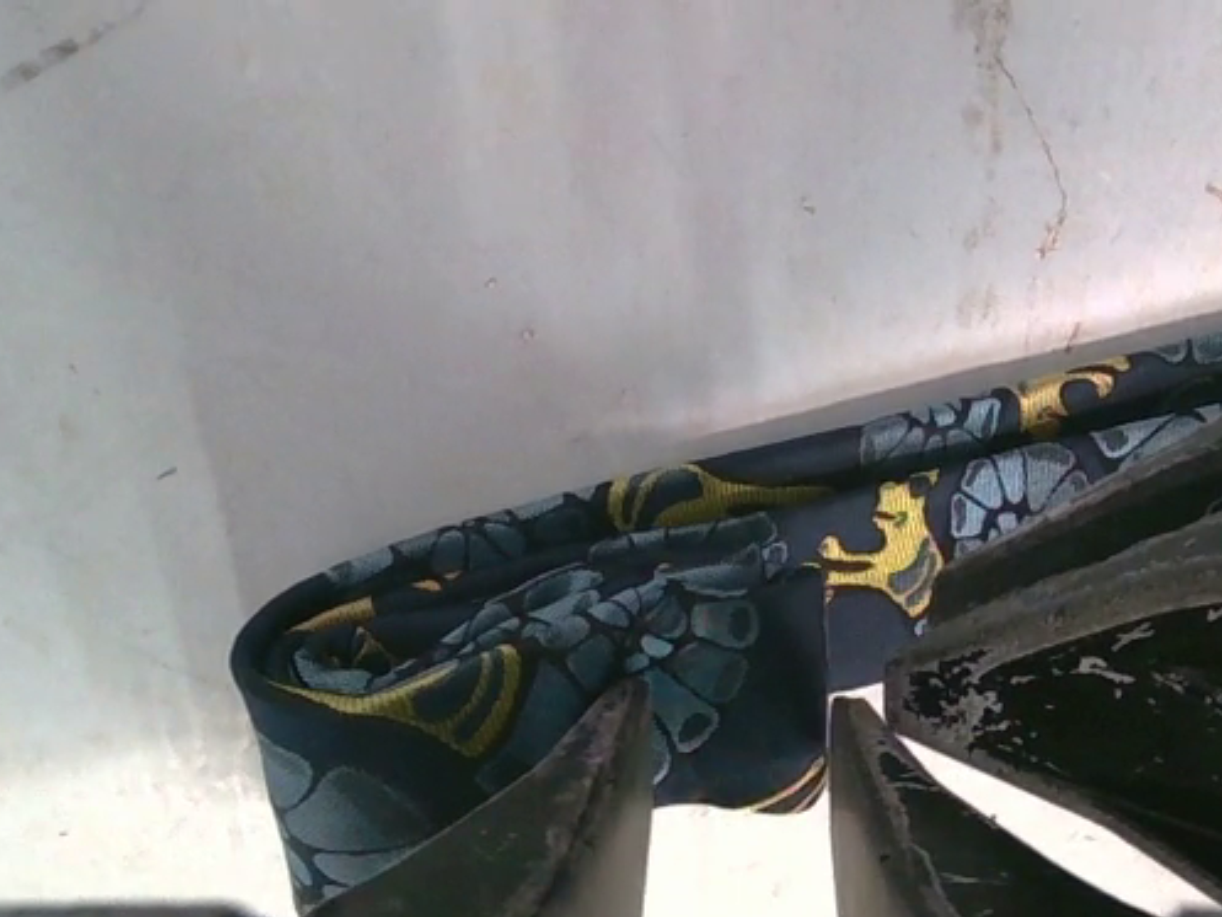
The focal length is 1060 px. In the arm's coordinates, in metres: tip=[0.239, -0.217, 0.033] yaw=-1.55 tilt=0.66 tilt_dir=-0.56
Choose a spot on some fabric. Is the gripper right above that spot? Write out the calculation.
Fabric: at (721, 576)
Spot straight below the gripper: (737, 717)
Error right in the image: about -0.002 m
Error up in the image: about 0.020 m
Image right, in the arm's axes = (cos(yaw), sin(yaw)) = (cos(-1.55), sin(-1.55)) = (0.021, -1.000)
Image up, in the arm's axes = (-sin(yaw), cos(yaw)) = (1.000, 0.021)
Move = error right * image right + error up * image up = -0.002 * (0.021, -1.000) + 0.020 * (1.000, 0.021) = (0.020, 0.002) m
Goal = tip + move = (0.239, -0.217) + (0.020, 0.002) = (0.259, -0.215) m
Length of the move = sqrt(0.020^2 + 0.002^2) = 0.02010 m
Lined up (within 0.02 m)? 0.02010 >= 0.02, so no
